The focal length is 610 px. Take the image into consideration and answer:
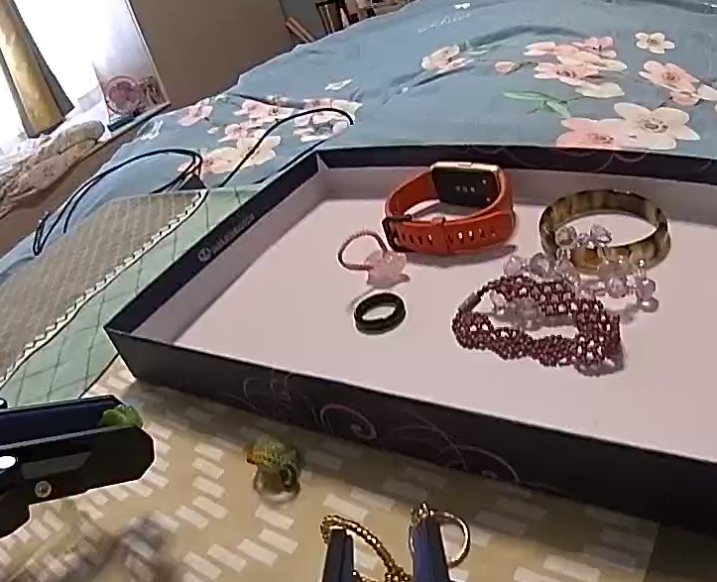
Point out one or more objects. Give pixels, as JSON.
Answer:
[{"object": "gold chain", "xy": [381, 580]}]

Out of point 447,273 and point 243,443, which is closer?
point 243,443

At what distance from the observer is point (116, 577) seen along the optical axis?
0.613 ft

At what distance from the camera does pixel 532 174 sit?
31.4 cm

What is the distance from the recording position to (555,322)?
0.759 ft

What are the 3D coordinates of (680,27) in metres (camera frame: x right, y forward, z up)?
(0.521, 0.849, 0.465)

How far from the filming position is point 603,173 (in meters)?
0.291

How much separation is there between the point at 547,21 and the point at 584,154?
70.6 centimetres

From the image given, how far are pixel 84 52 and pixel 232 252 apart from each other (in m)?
2.646

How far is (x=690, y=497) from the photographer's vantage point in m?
0.136

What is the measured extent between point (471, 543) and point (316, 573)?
0.048m

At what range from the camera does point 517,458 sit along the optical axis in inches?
6.54

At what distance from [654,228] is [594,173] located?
0.143ft

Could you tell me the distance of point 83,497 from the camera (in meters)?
0.226

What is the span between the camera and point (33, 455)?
15.8 centimetres

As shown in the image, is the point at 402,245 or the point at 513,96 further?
the point at 513,96

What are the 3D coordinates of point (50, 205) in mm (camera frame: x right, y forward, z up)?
(-1144, 2064, 357)

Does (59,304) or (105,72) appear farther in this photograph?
(105,72)
